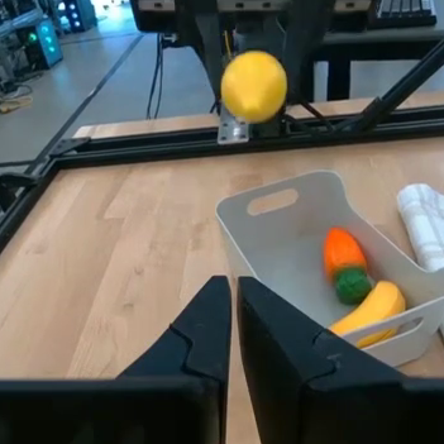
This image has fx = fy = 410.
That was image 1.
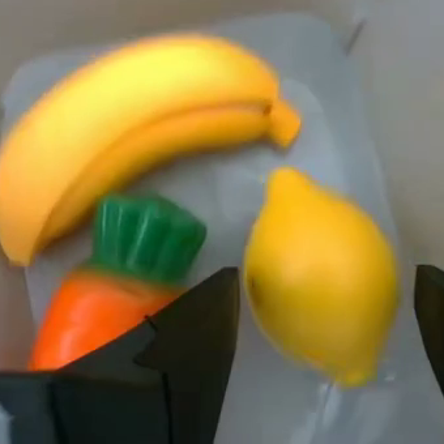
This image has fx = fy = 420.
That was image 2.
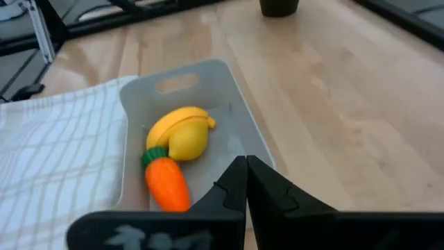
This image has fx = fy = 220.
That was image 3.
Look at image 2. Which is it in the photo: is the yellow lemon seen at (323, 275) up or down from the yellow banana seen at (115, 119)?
down
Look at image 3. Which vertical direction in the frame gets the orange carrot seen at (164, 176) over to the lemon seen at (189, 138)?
up
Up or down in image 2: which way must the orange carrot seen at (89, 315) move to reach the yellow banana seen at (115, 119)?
up
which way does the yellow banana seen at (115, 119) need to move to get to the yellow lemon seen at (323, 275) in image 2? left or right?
right
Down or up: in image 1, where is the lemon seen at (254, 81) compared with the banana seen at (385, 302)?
up
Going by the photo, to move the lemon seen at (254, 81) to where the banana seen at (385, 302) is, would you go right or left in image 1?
right
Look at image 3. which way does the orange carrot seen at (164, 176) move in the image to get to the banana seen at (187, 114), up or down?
up
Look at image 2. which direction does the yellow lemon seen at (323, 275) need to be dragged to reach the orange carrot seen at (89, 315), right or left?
left
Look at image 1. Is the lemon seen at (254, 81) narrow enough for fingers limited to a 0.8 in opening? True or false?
False
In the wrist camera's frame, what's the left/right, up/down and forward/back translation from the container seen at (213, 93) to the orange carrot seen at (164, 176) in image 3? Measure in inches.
left by 1.8, down by 3.9 and back by 3.9
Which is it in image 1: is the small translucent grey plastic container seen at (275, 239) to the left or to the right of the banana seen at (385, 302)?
left
